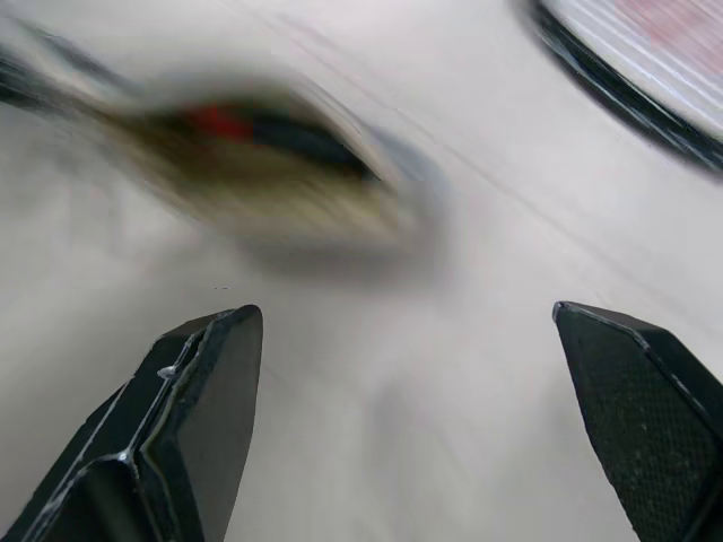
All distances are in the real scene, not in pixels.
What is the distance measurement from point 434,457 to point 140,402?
0.135 meters

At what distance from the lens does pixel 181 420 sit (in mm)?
61

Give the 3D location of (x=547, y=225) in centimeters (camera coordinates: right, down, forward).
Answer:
(10.3, -2.4, 23.9)

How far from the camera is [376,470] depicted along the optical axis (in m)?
0.168

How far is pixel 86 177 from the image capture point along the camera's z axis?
0.219 m

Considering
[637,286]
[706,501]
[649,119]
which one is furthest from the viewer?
[649,119]

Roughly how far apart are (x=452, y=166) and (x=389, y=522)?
0.590 ft

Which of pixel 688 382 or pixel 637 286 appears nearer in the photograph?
pixel 688 382

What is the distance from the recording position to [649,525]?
0.069 metres

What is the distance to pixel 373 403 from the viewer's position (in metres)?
0.180

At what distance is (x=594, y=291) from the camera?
0.717ft

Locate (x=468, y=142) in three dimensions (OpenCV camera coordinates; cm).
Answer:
(6.6, -7.5, 26.1)

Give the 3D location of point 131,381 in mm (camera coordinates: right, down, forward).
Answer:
(-33, 16, 65)

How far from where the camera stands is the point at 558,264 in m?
0.226

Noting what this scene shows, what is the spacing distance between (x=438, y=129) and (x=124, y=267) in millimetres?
185

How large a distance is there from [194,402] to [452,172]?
0.699ft

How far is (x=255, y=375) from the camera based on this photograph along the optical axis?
0.315 feet

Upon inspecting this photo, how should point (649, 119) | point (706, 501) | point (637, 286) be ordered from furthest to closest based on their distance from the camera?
point (649, 119) → point (637, 286) → point (706, 501)

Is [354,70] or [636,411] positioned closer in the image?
[636,411]

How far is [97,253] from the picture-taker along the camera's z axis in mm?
207

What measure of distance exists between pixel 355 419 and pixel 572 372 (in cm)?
10.0

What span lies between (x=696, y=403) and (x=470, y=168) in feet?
0.677
